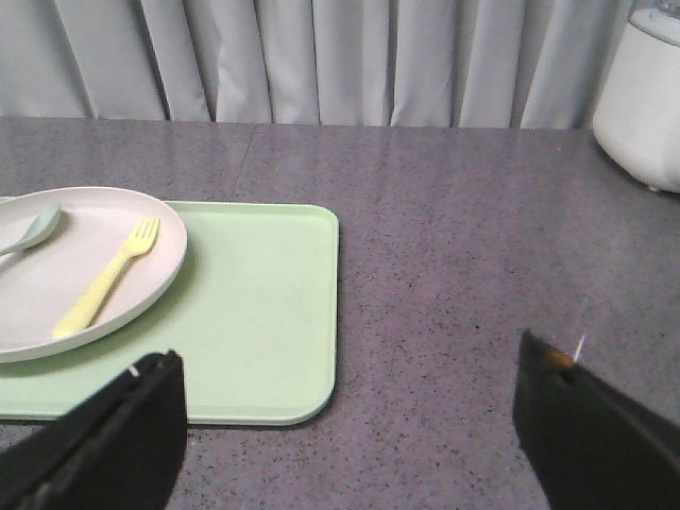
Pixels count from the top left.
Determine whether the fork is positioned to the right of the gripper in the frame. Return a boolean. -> False
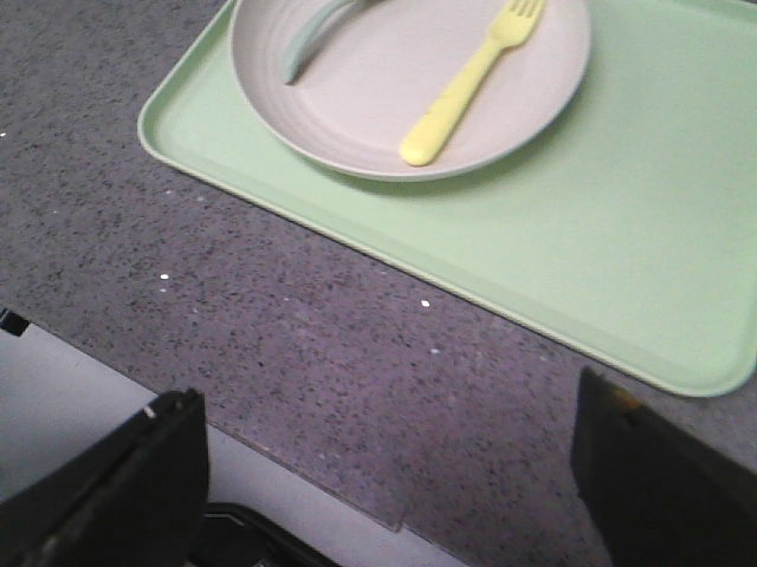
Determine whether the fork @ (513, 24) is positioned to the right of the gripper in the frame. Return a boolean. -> True
